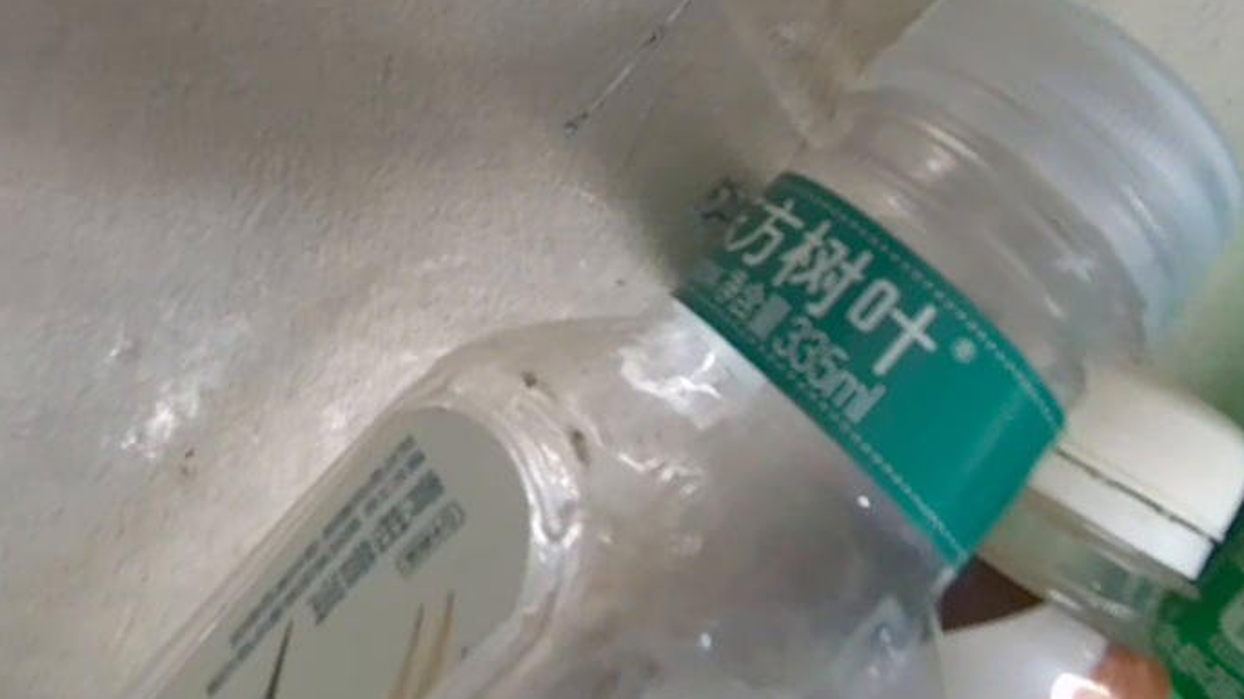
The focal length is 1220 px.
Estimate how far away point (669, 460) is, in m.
0.124
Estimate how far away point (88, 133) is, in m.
0.146
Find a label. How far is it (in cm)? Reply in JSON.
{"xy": [809, 289], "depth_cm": 12.5}
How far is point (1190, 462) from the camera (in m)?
0.141
